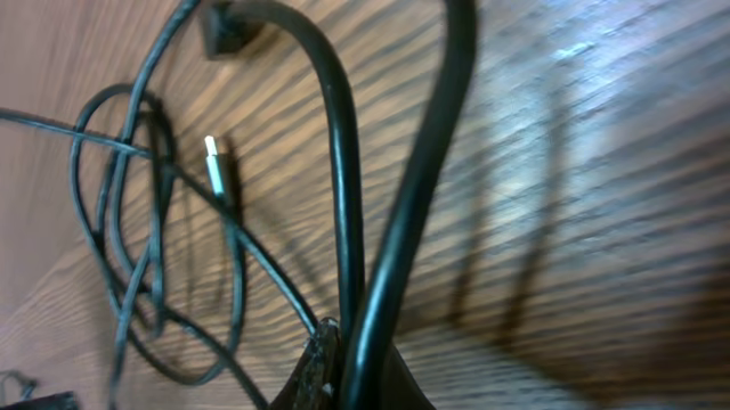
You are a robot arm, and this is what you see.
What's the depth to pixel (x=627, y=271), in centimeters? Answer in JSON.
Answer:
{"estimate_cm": 7.5}
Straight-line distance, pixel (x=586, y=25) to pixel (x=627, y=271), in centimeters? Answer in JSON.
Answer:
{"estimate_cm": 5.0}
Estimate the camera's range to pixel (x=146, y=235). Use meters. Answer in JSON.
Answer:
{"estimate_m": 0.204}
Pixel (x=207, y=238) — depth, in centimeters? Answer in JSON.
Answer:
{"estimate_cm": 16.8}
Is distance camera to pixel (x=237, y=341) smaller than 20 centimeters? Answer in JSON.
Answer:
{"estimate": true}
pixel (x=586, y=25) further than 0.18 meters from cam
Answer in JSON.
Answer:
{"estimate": false}
